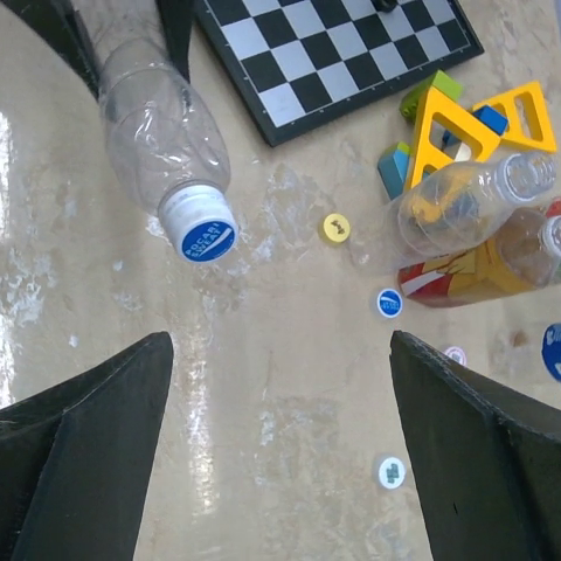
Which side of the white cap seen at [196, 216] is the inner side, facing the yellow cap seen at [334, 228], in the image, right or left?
right
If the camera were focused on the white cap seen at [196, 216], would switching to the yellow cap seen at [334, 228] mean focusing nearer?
no
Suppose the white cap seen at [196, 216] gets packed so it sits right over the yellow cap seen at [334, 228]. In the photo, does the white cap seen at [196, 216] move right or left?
right
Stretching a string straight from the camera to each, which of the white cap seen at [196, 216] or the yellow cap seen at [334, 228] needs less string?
the white cap
